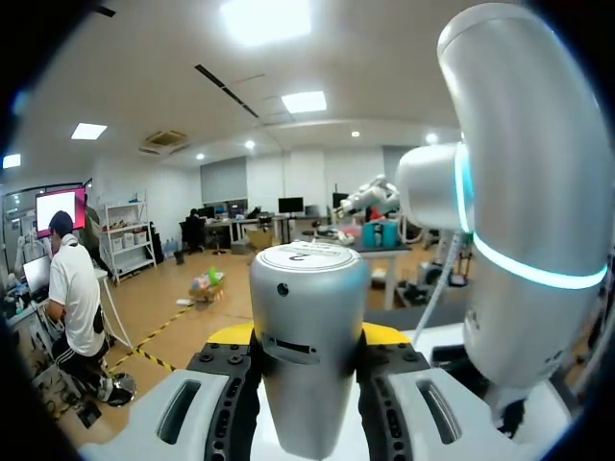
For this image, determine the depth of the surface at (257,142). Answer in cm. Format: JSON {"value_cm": 407.7}
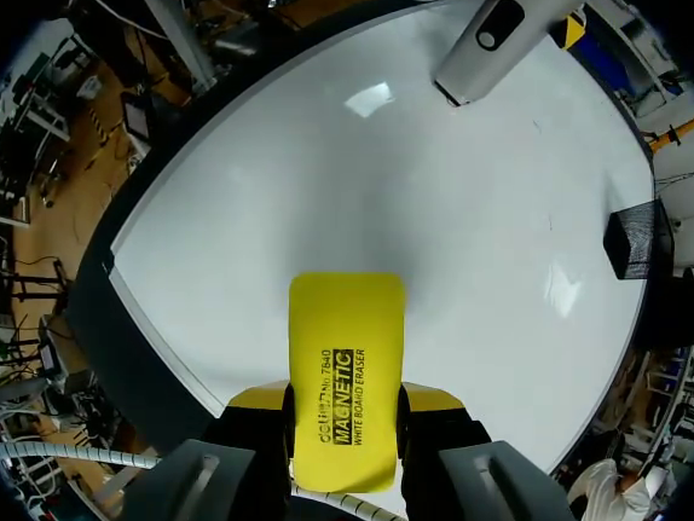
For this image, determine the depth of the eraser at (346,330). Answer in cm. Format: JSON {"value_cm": 9.2}
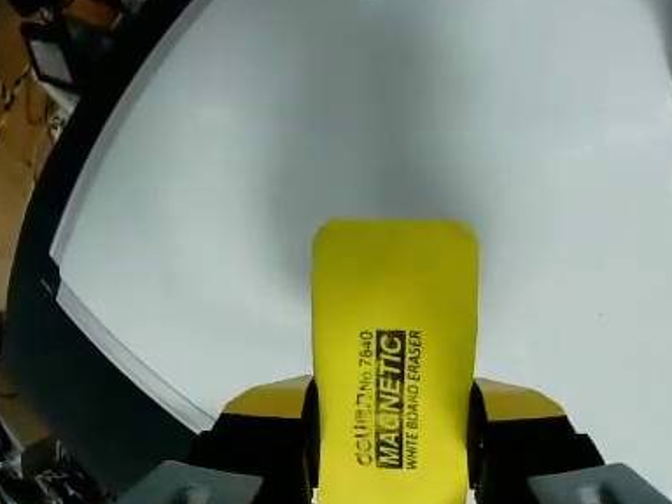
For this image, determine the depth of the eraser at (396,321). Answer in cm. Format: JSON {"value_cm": 10.2}
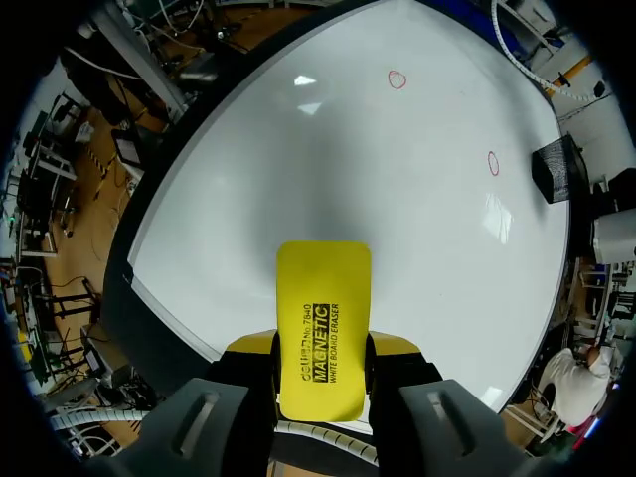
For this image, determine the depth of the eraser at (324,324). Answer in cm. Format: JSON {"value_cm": 9.0}
